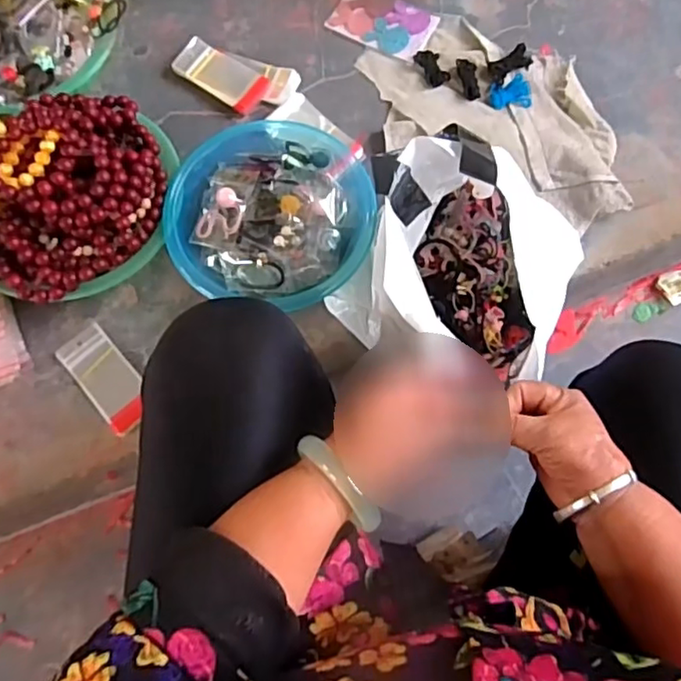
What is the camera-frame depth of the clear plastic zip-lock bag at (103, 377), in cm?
66.2
